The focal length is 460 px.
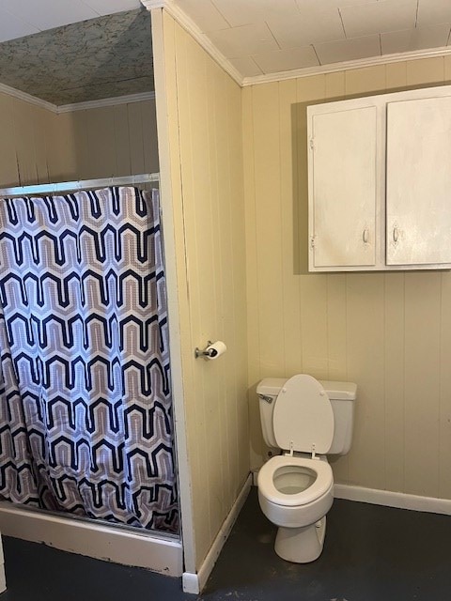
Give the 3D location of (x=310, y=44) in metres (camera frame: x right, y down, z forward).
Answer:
(0.38, -1.13, 2.04)

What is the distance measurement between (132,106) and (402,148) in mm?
1491

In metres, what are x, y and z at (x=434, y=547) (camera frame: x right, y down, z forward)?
(0.98, 1.16, 2.16)

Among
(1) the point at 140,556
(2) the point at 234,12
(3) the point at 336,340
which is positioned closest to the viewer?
(2) the point at 234,12

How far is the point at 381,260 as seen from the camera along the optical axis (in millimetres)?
2127

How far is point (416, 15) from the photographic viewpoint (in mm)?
1807

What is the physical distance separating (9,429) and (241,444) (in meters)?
1.19

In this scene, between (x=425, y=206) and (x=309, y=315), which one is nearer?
(x=425, y=206)

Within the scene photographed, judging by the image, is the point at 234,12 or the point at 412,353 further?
the point at 412,353

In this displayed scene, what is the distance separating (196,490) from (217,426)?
1.08 feet

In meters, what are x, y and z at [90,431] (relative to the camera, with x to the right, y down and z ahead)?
(-0.61, 0.59, 2.07)

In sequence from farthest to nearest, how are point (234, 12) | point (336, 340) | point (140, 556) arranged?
point (336, 340) > point (140, 556) > point (234, 12)

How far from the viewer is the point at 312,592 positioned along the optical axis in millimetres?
1926

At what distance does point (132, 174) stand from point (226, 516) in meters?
1.93

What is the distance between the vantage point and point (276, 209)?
248 cm

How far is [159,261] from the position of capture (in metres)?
1.87

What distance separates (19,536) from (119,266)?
152 centimetres

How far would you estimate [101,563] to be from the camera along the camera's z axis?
213 centimetres

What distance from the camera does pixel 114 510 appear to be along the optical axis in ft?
7.00

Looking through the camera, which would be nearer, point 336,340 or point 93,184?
point 93,184

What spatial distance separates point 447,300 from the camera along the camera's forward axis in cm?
226

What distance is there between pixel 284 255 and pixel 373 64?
3.35ft

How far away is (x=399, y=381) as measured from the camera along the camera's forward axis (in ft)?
7.88
